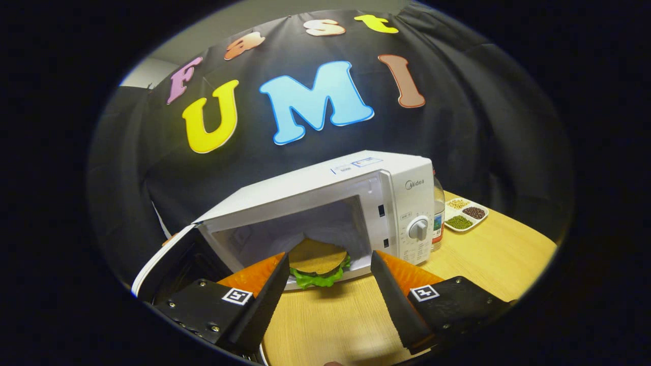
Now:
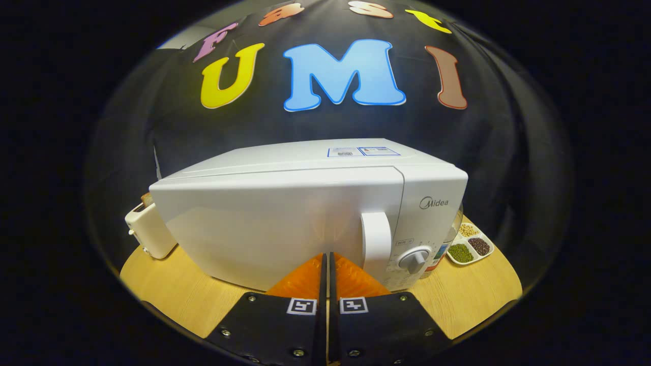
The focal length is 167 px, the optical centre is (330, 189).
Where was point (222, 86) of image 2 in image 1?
[208, 129]
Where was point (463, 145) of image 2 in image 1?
[432, 136]
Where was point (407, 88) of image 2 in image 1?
[372, 102]
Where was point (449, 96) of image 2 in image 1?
[408, 98]
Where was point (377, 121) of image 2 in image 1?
[356, 137]
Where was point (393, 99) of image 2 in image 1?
[364, 115]
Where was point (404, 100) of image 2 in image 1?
[372, 114]
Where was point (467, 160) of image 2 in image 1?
[439, 148]
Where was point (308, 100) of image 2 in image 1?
[294, 131]
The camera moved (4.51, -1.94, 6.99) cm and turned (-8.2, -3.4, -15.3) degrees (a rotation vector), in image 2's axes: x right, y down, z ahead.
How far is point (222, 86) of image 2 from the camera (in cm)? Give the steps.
In image 1: (208, 129)
Lens distortion: too large to triangulate
Estimated depth ≈ 40.7 cm
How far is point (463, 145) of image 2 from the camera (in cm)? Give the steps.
In image 1: (432, 136)
Lens distortion: too large to triangulate
Estimated depth ≈ 40.5 cm
